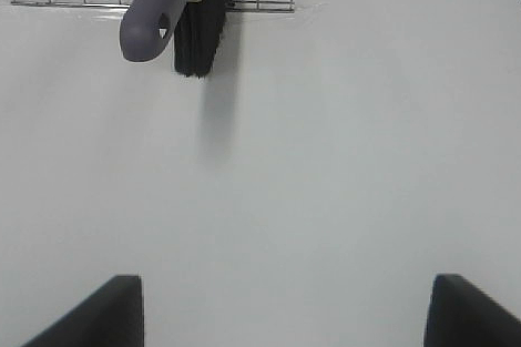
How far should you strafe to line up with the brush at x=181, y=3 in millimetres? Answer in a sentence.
Lining my fingers up with the brush at x=181, y=3 takes a sideways move of 68 mm to the left.
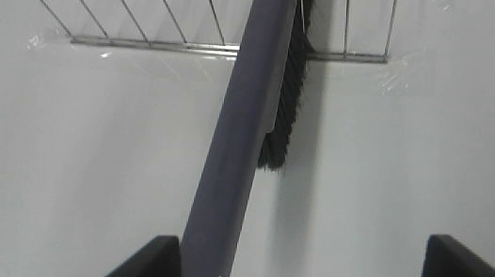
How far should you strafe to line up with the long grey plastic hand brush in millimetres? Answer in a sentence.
Lining my fingers up with the long grey plastic hand brush takes a sideways move of 28 mm to the left.
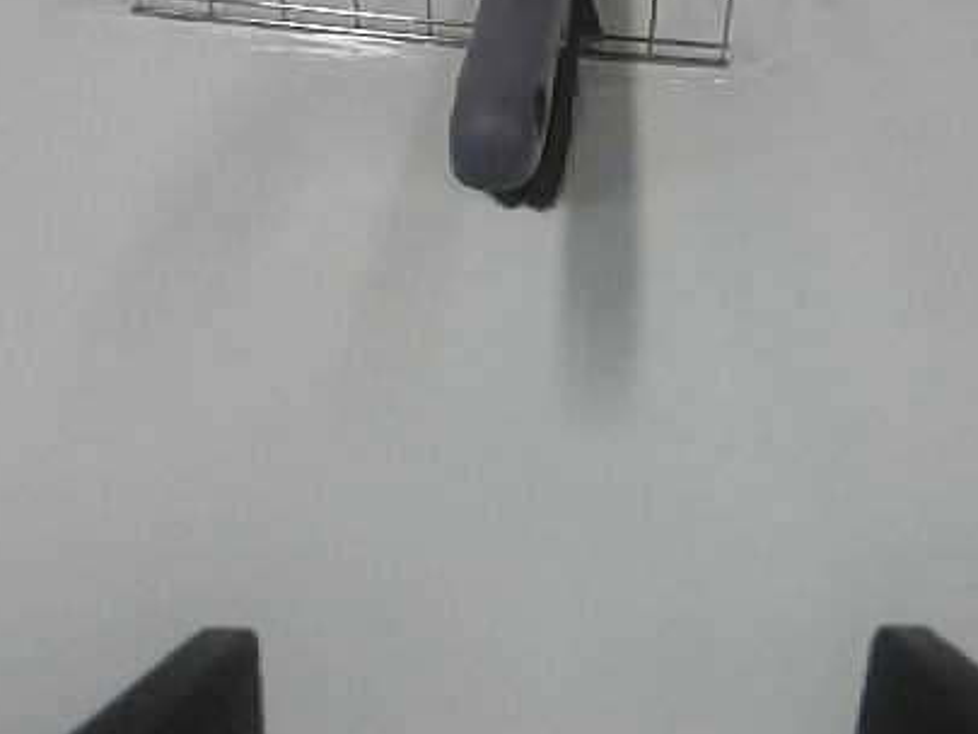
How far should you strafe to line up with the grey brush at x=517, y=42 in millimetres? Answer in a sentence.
Lining my fingers up with the grey brush at x=517, y=42 takes a sideways move of 7 mm to the left.
